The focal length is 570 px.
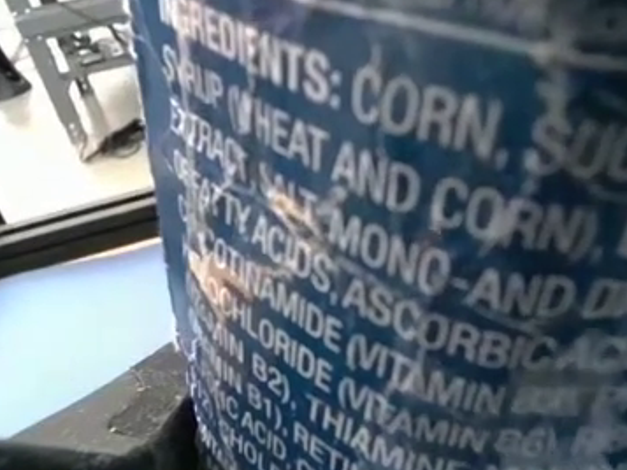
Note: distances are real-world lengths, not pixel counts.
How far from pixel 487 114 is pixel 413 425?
0.030m

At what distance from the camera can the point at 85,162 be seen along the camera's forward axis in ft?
7.385

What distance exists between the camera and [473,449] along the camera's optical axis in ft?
0.178

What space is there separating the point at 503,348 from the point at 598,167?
0.057ft

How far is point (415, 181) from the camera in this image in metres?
0.045

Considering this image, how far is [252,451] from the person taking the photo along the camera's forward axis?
65 millimetres

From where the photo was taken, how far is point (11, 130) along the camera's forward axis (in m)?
2.580

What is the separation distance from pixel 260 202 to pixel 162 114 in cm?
1.4

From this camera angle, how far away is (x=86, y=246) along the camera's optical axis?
32.1 centimetres

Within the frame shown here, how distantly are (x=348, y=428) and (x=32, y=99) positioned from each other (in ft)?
10.517

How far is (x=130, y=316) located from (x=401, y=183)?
0.240 metres

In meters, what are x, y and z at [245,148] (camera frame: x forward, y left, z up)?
(0.051, 0.006, 0.008)

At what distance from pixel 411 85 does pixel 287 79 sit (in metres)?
0.010

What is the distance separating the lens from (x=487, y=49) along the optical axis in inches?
1.56

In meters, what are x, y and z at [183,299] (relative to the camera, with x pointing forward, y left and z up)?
(0.064, 0.014, -0.007)

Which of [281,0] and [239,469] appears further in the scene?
[239,469]

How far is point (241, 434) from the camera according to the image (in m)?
0.064

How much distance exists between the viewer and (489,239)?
4.5cm

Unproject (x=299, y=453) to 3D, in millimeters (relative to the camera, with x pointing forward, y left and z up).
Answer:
(61, 1, -23)

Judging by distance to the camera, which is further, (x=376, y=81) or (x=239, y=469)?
(x=239, y=469)
